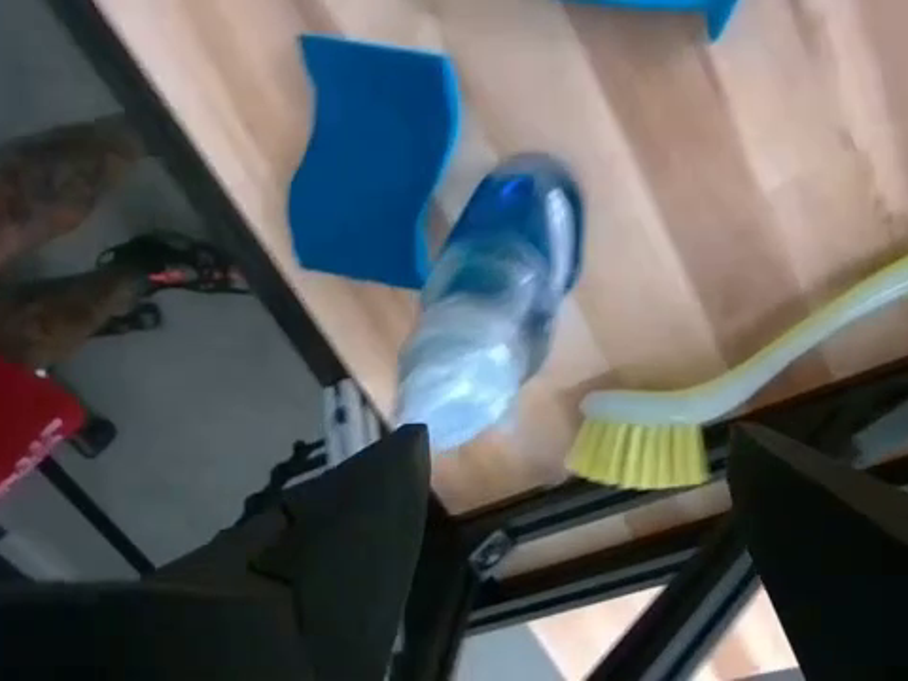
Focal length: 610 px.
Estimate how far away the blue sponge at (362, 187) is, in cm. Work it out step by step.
Actual size ~ 10.6 cm
Edge pixels: (348, 276), (385, 46)
Size in pixels = sqrt((385 - 348)**2 + (276 - 46)**2) = 233 px
Distance = focal length * actual size / size in pixels = 610 * 10.6 / 233 = 27.8 cm
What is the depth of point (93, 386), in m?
1.501
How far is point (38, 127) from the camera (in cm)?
120.8
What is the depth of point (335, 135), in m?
0.274
